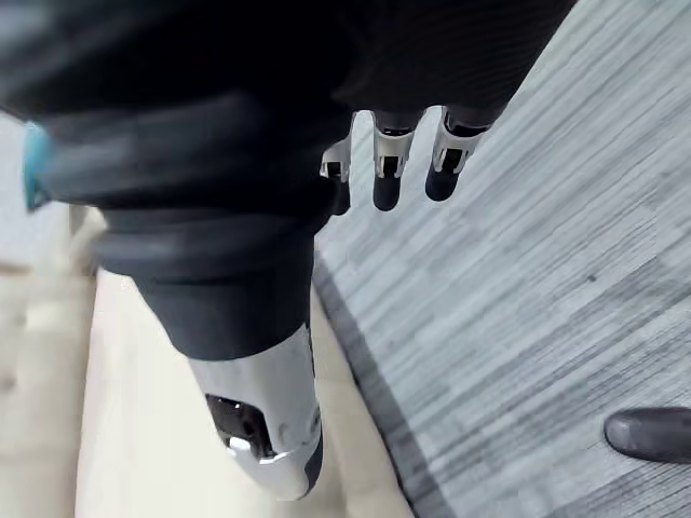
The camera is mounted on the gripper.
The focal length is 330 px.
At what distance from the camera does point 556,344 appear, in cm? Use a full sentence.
In this image, the depth of point 556,344 is roughly 54.5 centimeters.

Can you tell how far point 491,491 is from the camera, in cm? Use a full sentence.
Point 491,491 appears at a camera distance of 53.6 centimeters.

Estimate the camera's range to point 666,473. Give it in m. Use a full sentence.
Looking through the camera, point 666,473 is about 0.410 meters away.

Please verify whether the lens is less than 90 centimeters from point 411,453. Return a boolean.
True

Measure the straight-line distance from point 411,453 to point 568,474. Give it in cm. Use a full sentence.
The straight-line distance between point 411,453 and point 568,474 is 25.5 centimeters.

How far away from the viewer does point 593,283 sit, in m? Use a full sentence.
Looking through the camera, point 593,283 is about 0.537 meters away.

